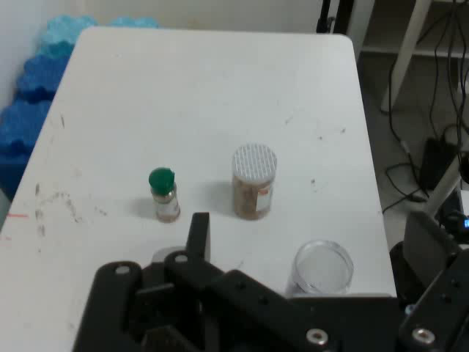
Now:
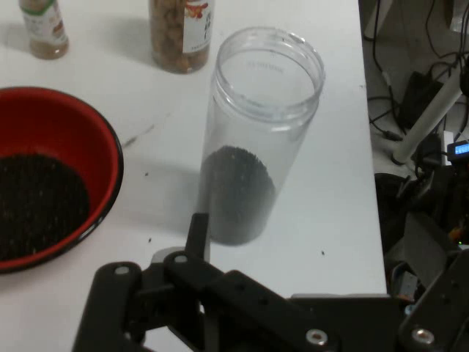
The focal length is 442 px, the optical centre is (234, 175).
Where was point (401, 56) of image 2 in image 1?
[415, 123]
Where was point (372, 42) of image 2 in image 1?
[388, 115]
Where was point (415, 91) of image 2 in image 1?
[432, 155]
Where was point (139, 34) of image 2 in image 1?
[222, 193]
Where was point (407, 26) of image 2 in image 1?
[418, 95]
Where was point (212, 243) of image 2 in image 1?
hidden
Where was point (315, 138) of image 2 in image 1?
[350, 258]
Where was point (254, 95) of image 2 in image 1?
[315, 277]
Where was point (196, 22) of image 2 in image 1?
[264, 196]
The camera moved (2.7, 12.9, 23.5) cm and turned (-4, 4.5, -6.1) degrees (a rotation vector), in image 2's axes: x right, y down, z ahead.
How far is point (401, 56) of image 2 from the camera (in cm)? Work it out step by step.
Same point in image 1: (415, 123)
Lens distortion: small
With the camera's turn undone = (415, 123) rotated by (4, -4.5, 6.1) degrees = (383, 111)
Disparity in y = 111 - 56 = 55 px
Pixels from centre = 111 - 175 = -64 px
Depth = (focal length * move down - pixels from centre * move ahead) / disparity = (442 * 12.9 - (-64) * 23.5) / 55 = (5701.8 - (-1504)) / 55 = 7205.8 / 55 = 131.0 cm
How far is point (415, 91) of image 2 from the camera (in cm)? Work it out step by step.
Same point in image 1: (432, 155)
Lens distortion: small
With the camera's turn undone = (432, 155) rotated by (4, -4.5, 6.1) degrees = (395, 144)
Disparity in y = 144 - 91 = 53 px
Pixels from centre = 144 - 175 = -31 px
Depth = (focal length * move down - pixels from centre * move ahead) / disparity = (442 * 12.9 - (-31) * 23.5) / 53 = (5701.8 - (-728.5)) / 53 = 6430.3 / 53 = 121.3 cm
